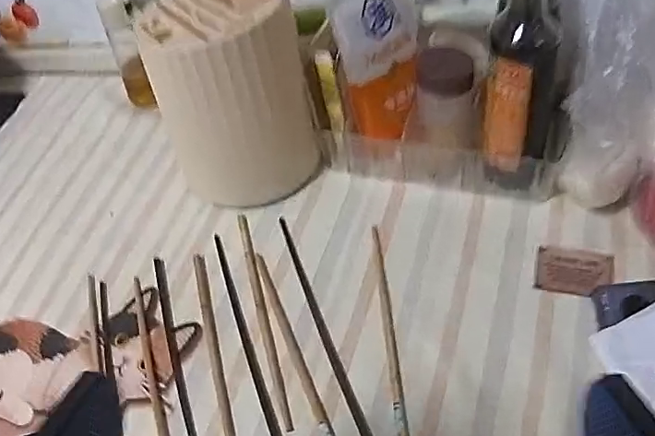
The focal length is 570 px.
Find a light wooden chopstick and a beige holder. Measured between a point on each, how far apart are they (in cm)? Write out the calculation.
Light wooden chopstick: at (301, 370), depth: about 45.5 cm
Beige holder: at (219, 41), depth: about 43.5 cm
Gap in the image plane: about 27.5 cm
Depth gap = 45.5 - 43.5 = 2.0 cm
Total distance = sqrt(gap in the image plane^2 + depth gap^2) = sqrt(27.5^2 + 2.0^2) = 27.6 cm
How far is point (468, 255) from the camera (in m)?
0.510
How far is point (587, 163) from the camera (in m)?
0.474
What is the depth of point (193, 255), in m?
0.546
